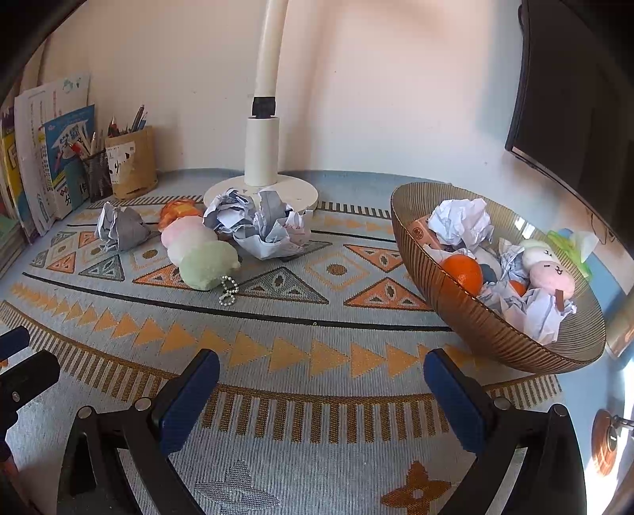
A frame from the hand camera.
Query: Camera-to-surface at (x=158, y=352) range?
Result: Approx. 6 in.
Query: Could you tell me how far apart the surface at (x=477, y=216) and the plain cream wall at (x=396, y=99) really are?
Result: Approx. 10 in.
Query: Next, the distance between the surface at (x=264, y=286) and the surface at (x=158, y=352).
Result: Approx. 4 in.
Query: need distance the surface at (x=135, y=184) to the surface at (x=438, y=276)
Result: Approx. 18 in.
